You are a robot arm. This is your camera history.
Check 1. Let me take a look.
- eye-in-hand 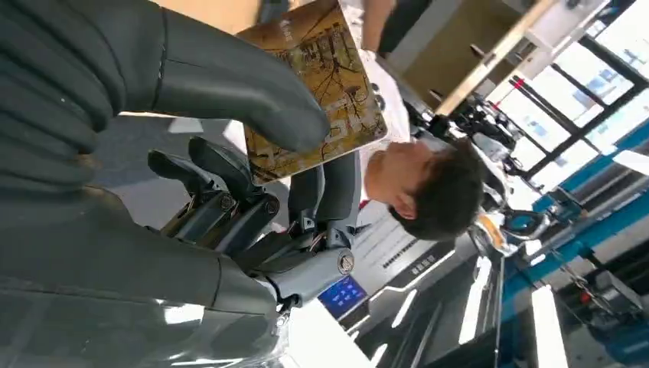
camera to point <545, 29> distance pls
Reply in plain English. Measured from the camera, point <545, 29> is 2.44 meters away.
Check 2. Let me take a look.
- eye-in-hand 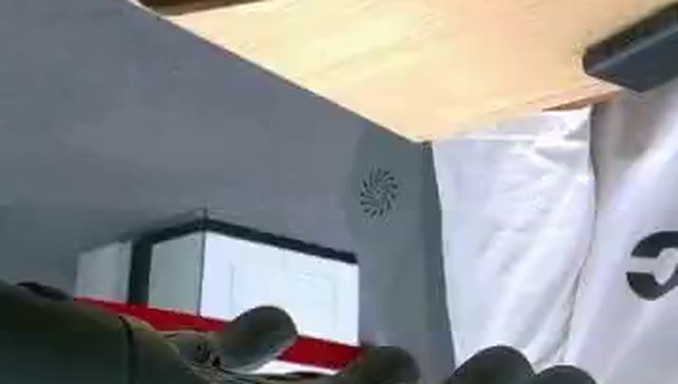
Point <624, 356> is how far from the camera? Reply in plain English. Point <624, 356> sits 0.71 meters from the camera.
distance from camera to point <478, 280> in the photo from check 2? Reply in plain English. In camera coordinates, point <478, 280> in the photo from check 2 has a depth of 0.69 meters.
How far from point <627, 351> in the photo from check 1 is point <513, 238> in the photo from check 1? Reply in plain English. The distance from point <513, 238> in the photo from check 1 to point <627, 351> in the photo from check 1 is 0.74 meters.
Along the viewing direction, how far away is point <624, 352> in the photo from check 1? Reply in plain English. Along the camera's viewing axis, point <624, 352> in the photo from check 1 is 1.72 meters out.
